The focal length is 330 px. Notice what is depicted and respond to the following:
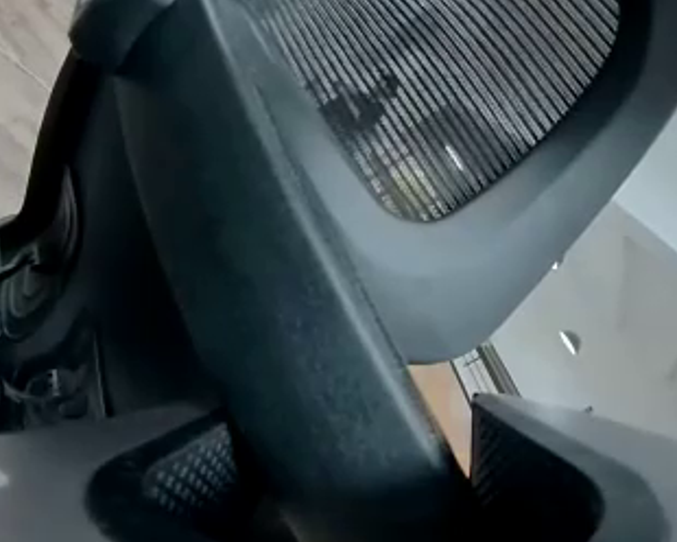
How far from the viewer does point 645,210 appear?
4.630ft

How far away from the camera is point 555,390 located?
556.1cm

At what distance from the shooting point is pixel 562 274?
5.497 metres

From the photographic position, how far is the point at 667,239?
4.134ft

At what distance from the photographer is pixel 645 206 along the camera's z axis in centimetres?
142.3
